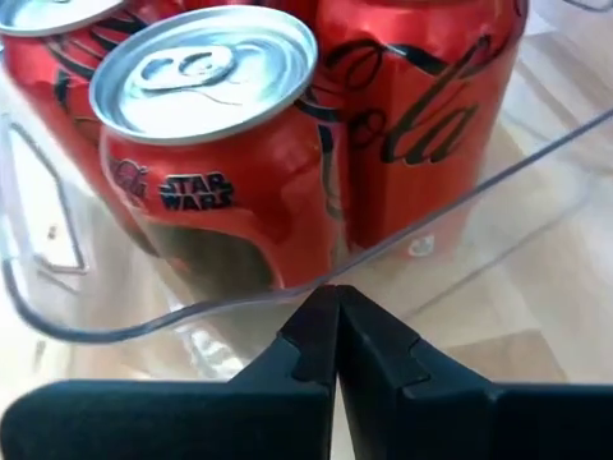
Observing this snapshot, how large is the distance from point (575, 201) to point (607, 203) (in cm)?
1.5

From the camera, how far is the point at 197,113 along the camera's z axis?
0.103m

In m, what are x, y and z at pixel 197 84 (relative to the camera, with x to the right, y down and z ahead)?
(-0.029, -0.038, 0.109)

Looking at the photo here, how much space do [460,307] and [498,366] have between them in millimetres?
29

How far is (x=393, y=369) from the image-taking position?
6.4cm

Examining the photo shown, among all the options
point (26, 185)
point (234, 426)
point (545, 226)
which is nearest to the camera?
point (234, 426)

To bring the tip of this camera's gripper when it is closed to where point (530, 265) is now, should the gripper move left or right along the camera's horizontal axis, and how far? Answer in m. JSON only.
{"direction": "right", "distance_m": 0.099}

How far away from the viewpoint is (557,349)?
0.174 m

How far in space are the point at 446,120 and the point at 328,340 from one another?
0.091 m

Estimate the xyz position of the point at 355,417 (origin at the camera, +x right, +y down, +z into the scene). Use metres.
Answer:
(0.010, 0.038, 0.083)

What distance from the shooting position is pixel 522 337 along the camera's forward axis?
0.585ft

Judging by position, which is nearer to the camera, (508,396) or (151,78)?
(508,396)

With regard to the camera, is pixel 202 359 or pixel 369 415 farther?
pixel 202 359

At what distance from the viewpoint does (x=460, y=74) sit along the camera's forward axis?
12.3 centimetres

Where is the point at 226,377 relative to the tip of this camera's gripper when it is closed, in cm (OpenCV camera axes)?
(-4.3, 4.5, 7.1)

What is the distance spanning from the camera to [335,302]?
9.3cm

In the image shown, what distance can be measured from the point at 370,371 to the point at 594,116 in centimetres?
26.4

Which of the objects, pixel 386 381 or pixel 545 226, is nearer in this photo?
pixel 386 381

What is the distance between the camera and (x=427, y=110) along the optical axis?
0.426 ft

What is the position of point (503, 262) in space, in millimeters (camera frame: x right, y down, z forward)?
(95, 16, 201)

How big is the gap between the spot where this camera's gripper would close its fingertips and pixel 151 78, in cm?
8.0

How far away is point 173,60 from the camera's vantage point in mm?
116

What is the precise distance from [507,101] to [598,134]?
56mm

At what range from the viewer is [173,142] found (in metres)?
0.100

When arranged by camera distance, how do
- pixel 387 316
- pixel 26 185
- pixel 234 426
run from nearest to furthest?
pixel 234 426, pixel 387 316, pixel 26 185

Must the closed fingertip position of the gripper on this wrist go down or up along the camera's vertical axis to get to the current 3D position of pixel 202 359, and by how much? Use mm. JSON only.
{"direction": "down", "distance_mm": 39}

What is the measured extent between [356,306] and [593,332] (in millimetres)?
144
